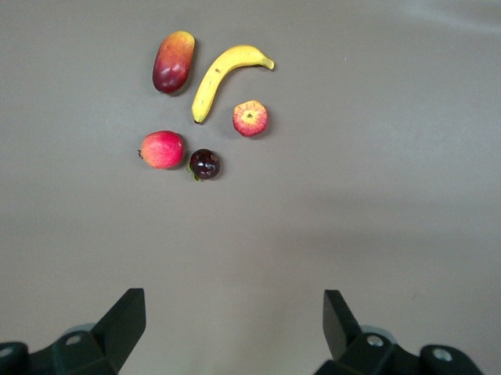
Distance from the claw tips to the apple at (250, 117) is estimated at four hundred forty-four millimetres.
